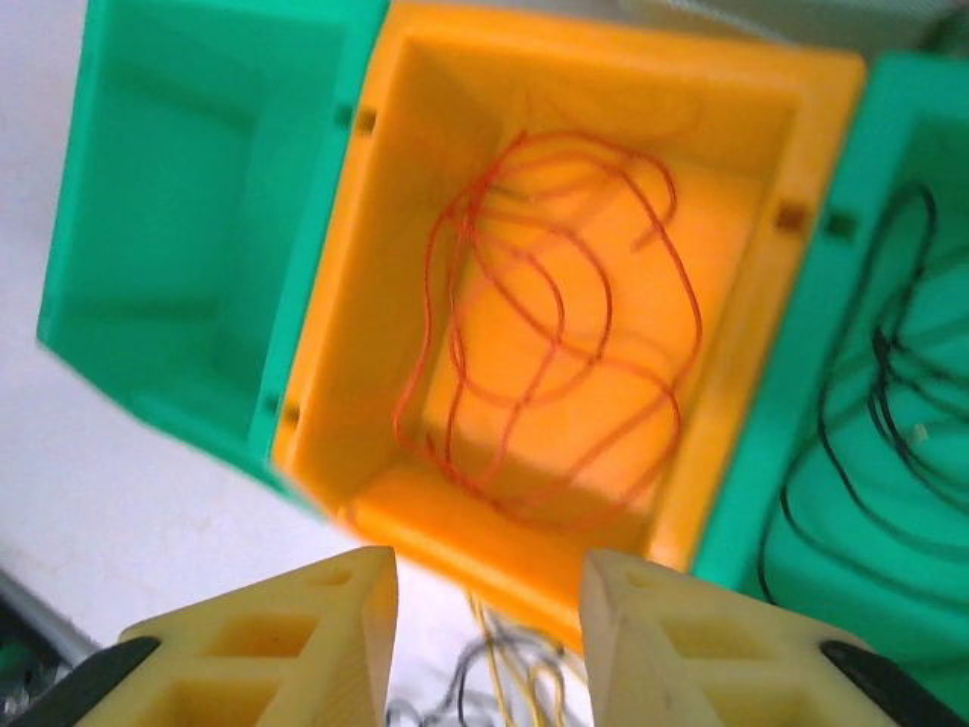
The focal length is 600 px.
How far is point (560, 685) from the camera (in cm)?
23.8
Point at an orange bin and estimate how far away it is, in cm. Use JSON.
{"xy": [627, 112], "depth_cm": 16.8}
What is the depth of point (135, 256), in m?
0.241
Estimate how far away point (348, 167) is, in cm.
16.8
